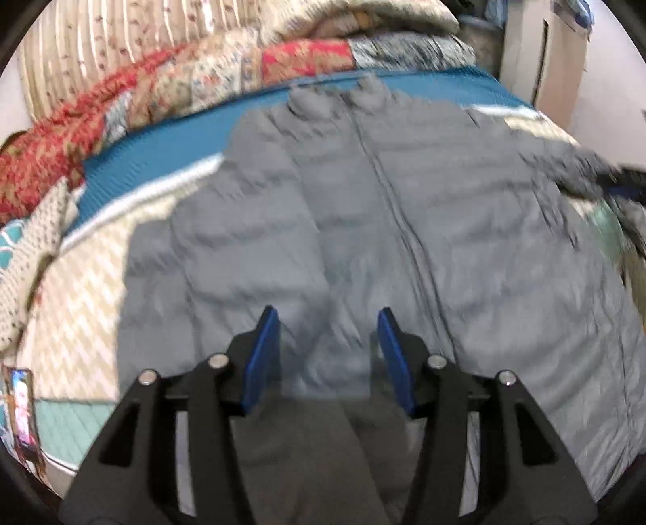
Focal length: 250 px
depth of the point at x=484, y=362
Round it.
0.12 m.
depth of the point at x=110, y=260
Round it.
0.24 m.
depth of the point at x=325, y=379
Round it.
0.14 m.
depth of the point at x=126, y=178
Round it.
0.37 m.
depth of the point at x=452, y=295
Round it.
0.15 m.
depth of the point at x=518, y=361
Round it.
0.11 m.
